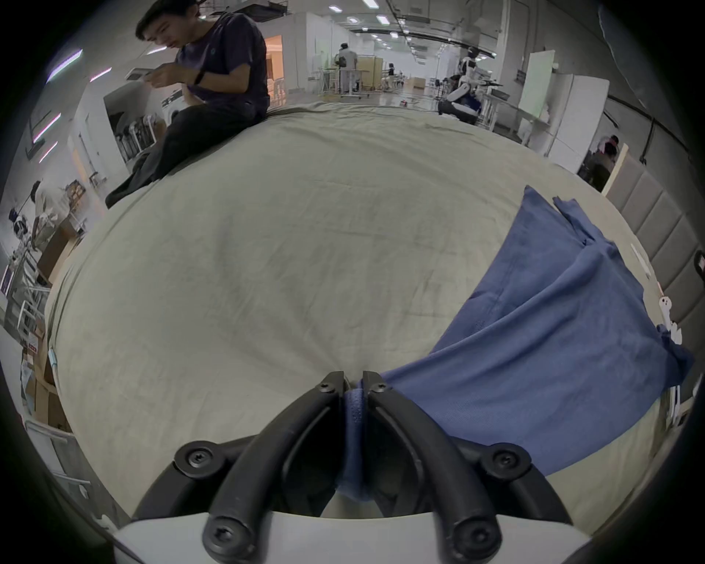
Operator: Camera-to-spot at (x=219, y=362) range?
Robot: From the lens, the spot at (x=219, y=362) is about 11.0 cm away.
Operator: Camera-to-spot at (x=325, y=401) range?
Robot: From the lens, the spot at (x=325, y=401) is about 7.7 cm away.
Operator: Camera-to-spot at (x=208, y=174) range?
Robot: From the lens, the spot at (x=208, y=174) is about 26.7 cm away.
Operator: Camera-to-spot at (x=302, y=256) range?
Robot: From the lens, the spot at (x=302, y=256) is about 16.0 cm away.
Operator: Camera-to-spot at (x=498, y=251) range?
Robot: From the lens, the spot at (x=498, y=251) is about 16.9 cm away.
Operator: Camera-to-spot at (x=448, y=185) range?
Robot: From the lens, the spot at (x=448, y=185) is about 23.7 cm away.
